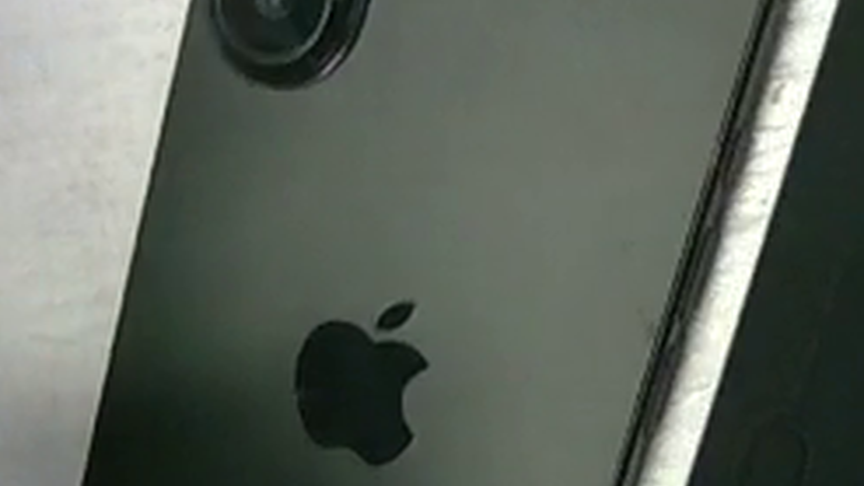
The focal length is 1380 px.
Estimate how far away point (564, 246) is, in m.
0.152
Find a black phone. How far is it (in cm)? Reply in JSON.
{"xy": [484, 8], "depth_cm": 14.5}
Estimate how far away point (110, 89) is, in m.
0.169
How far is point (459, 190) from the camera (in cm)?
15.3
